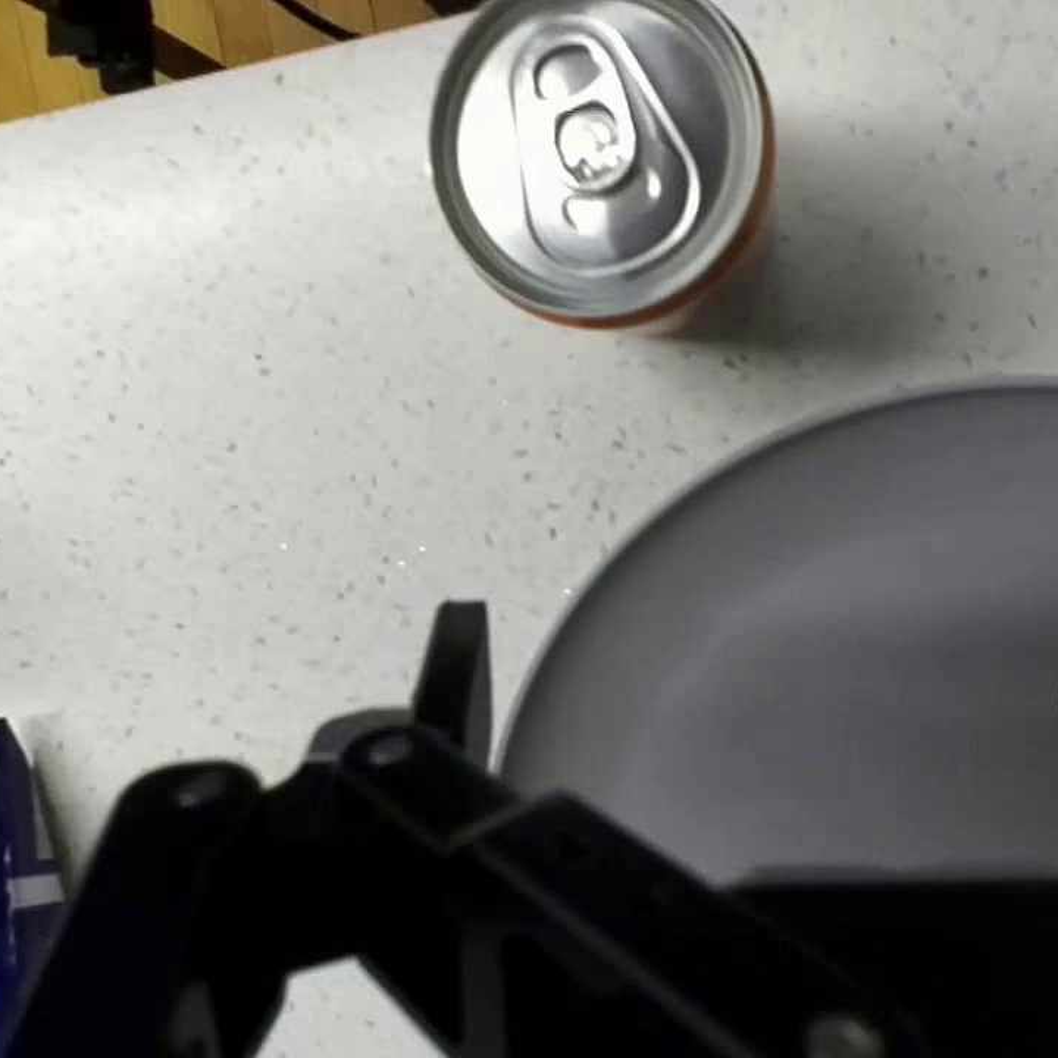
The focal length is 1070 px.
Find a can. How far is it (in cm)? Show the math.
Location: (603, 137)
Opposite edges: (432, 165), (772, 165)
Size in the image = 772 - 432 = 340 px
True size ≈ 5.5 cm
Depth = focal length · true size / size in the image = 1070 · 5.5 / 340 = 17.3 cm
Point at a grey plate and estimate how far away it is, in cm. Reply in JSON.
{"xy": [792, 688], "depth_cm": 27.8}
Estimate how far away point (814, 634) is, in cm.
27.5
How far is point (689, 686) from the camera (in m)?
0.283
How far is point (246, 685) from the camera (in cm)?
31.0
